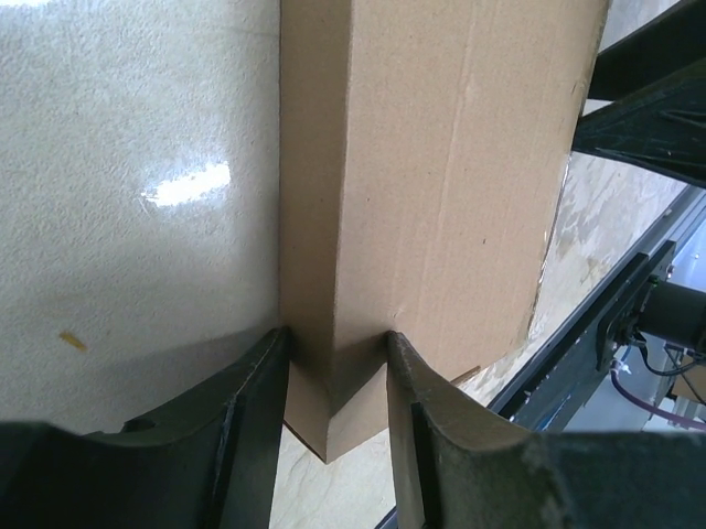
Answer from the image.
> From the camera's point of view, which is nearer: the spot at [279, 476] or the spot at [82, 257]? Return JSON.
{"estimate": "spot at [82, 257]"}
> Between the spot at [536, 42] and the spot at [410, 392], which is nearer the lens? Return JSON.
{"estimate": "spot at [410, 392]"}
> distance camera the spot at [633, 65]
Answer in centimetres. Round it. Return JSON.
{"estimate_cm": 21}
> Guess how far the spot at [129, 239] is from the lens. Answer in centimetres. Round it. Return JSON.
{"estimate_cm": 11}
